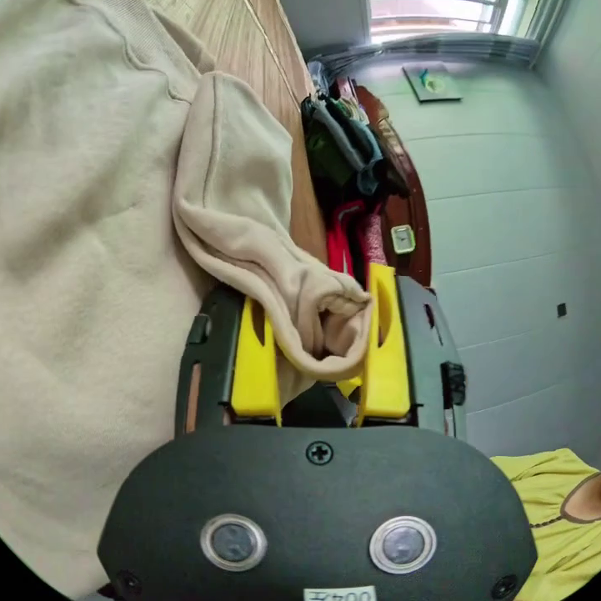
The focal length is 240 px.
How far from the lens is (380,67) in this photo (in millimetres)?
1698

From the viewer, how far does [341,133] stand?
2.717 ft

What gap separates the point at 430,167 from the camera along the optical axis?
1711 mm

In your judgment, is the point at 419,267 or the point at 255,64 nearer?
the point at 255,64

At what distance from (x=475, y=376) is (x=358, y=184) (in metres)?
1.953

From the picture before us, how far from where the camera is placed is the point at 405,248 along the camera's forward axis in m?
1.666

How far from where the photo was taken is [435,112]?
1616mm

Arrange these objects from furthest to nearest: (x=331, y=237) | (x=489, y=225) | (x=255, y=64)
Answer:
1. (x=489, y=225)
2. (x=331, y=237)
3. (x=255, y=64)

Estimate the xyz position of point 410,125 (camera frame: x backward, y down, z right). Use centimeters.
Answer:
(-172.2, -169.0, 106.6)

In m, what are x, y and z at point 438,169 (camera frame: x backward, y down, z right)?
(-1.691, -1.168, 1.252)

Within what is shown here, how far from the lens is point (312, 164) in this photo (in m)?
0.939

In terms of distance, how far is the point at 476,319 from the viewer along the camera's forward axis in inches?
66.54

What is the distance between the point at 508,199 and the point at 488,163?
39.4 cm

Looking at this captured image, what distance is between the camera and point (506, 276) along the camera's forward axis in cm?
156.7

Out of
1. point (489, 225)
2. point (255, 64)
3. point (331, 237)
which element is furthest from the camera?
point (489, 225)

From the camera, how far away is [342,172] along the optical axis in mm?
1001

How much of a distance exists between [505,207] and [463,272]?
77.1cm

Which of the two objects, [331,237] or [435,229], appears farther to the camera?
[435,229]

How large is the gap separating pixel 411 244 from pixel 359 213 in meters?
0.657

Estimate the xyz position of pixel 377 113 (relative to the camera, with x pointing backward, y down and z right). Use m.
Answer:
(-1.723, -1.780, 0.721)

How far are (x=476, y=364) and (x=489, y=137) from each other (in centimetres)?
222.7

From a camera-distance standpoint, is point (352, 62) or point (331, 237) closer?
point (331, 237)

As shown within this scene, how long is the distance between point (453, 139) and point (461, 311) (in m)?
1.643
